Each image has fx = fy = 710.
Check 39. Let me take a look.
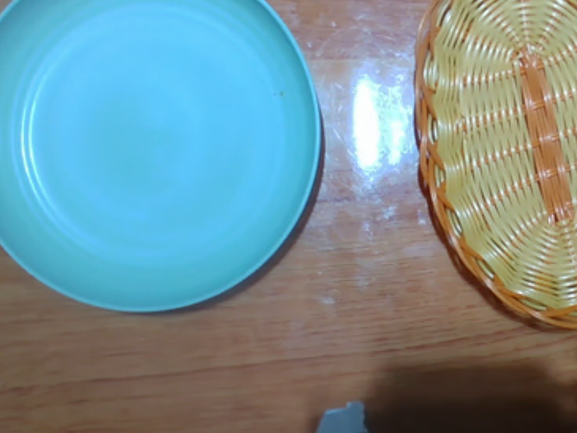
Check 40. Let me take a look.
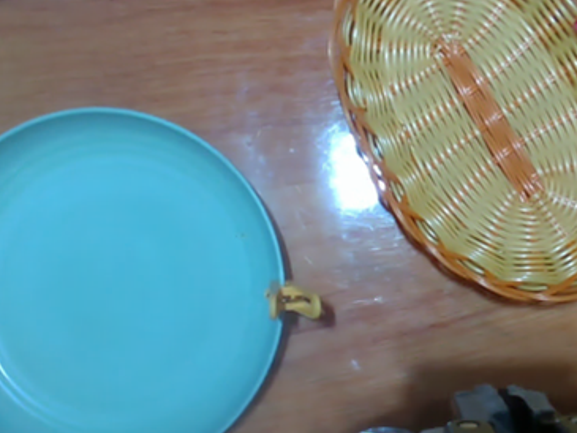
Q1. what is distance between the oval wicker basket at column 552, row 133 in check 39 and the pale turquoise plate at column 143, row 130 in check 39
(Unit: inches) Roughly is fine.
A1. 9 inches

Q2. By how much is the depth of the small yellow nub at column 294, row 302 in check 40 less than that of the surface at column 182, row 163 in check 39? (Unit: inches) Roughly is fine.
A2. 3 inches

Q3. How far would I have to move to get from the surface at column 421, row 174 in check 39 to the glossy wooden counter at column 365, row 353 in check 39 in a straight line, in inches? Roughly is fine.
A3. 4 inches

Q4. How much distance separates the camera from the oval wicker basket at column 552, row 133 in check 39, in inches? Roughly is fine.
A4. 16 inches

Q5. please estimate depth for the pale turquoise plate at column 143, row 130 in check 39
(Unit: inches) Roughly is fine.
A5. 17 inches

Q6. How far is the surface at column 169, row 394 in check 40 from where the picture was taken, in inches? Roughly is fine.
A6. 16 inches

